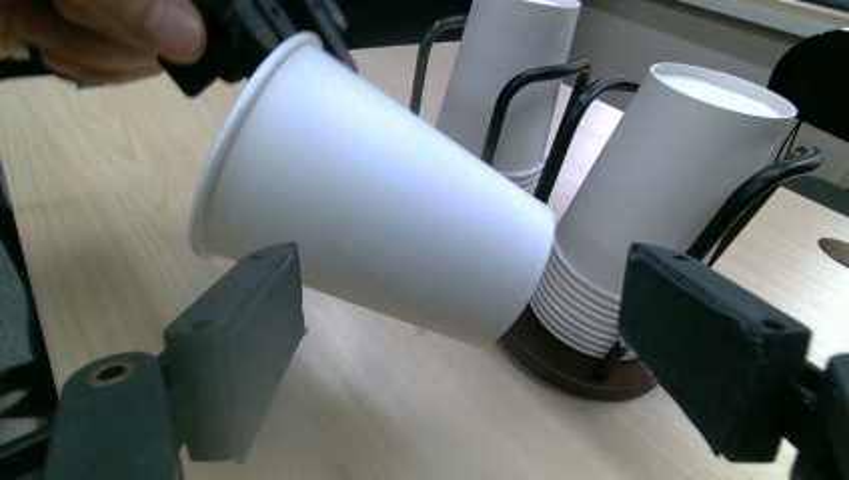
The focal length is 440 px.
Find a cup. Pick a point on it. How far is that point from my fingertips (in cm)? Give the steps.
Where the fingertips would meet: at (458, 264), depth ≈ 11.2 cm
Cup: at (337, 177), depth ≈ 10.8 cm
Forward = object depth - fingertip depth = 10.8 - 11.2 = -0.4 cm
Right of the fingertips ≈ -3.0 cm
Down from the fingertips ≈ -2.2 cm
Distance = sqrt(forward^2 + right^2 + down^2) = sqrt((-0.4)^2 + (-3.0)^2 + (-2.2)^2) = 3.7 cm
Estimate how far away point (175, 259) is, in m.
0.249
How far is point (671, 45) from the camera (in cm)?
139.7
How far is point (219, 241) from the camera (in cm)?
11.6
